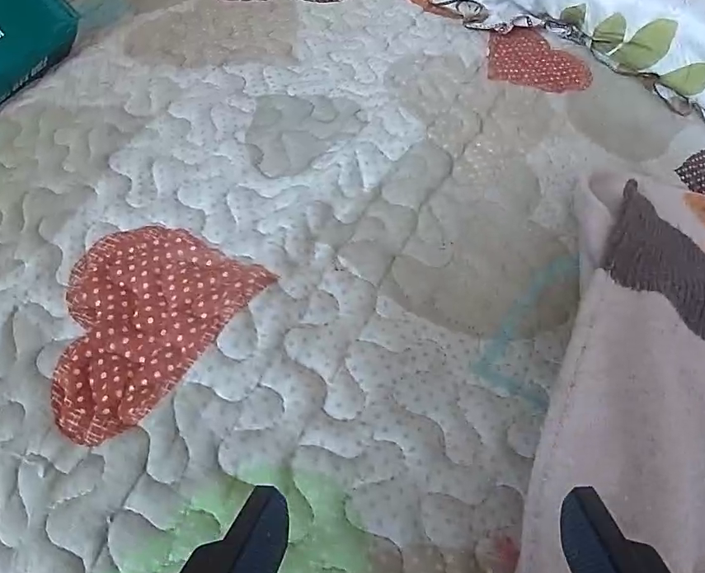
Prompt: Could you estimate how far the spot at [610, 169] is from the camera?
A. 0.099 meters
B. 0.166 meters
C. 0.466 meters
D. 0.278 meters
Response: D.

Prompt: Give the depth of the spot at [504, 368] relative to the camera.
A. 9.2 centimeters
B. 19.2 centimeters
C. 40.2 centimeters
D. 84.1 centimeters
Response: B.

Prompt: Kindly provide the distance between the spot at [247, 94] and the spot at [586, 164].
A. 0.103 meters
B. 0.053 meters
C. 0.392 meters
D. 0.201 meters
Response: D.

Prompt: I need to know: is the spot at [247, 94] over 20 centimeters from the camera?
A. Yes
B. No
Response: A.

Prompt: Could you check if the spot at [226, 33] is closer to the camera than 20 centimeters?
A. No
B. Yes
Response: A.

